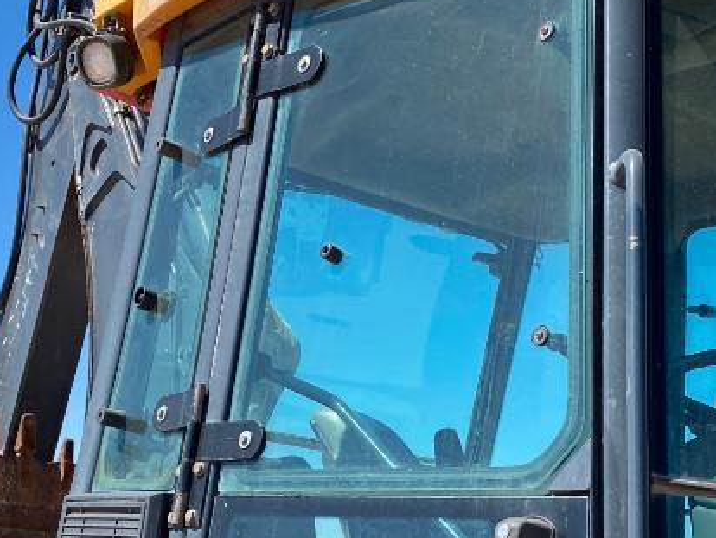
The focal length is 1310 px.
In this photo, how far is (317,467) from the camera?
1.81 m

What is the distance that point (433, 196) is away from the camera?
6.21 feet

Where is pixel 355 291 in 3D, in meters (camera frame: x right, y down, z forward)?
(0.00, 0.03, 1.93)

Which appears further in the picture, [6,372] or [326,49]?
[6,372]

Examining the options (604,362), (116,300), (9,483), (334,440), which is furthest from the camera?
(9,483)

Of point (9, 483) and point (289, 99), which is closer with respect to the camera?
point (289, 99)

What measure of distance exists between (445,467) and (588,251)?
325mm

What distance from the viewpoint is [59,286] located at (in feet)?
13.4

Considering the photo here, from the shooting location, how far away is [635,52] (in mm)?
1638

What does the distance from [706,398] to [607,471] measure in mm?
185

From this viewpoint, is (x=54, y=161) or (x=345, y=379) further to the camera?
(x=54, y=161)

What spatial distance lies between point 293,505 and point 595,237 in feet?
1.89

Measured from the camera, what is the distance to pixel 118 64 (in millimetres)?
2680

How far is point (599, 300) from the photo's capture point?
1.53 m

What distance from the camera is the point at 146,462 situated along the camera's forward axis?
2.16 m

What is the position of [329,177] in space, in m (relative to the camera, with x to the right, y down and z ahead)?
(-0.04, -0.14, 2.01)

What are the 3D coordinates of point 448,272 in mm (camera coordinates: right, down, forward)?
(129, 6, 1868)

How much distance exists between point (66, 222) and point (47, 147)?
0.33 m

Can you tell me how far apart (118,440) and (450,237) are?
765mm

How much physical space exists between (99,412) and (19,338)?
191cm

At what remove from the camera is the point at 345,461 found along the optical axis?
1.78 m

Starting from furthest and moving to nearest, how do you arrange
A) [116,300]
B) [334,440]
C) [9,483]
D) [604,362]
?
[9,483]
[116,300]
[334,440]
[604,362]

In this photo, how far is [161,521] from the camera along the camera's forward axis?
6.57 feet
